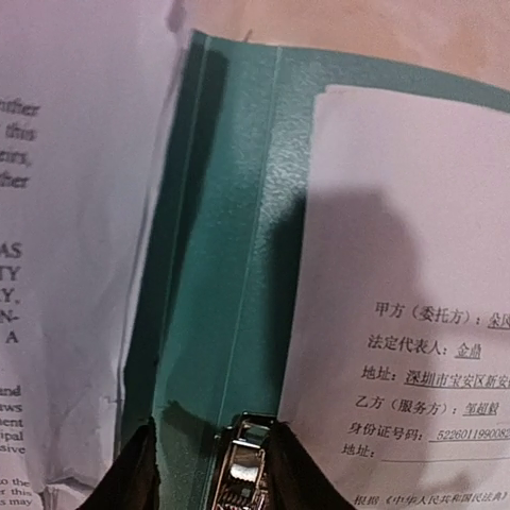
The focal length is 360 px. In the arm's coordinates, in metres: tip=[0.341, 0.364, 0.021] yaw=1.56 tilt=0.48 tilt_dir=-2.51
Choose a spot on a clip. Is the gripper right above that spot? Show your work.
Clip: at (240, 468)
Going straight down, the gripper lands at: (218, 429)
Error right in the image ≈ 0.007 m
Error up in the image ≈ -0.013 m
Image right, in the arm's axes = (cos(yaw), sin(yaw)) = (cos(1.56), sin(1.56)) = (0.011, 1.000)
Image up, in the arm's axes = (-sin(yaw), cos(yaw)) = (-1.000, 0.011)
Move = error right × image right + error up × image up = 0.007 × (0.011, 1.000) + (-0.013) × (-1.000, 0.011) = (0.013, 0.007) m
New position = tip + move = (0.341, 0.364) + (0.013, 0.007) = (0.354, 0.371) m
Distance to move = √(0.013² + 0.007²) = 0.015 m
Lined up (within 0.02 m)? 0.015 < 0.02, so yes
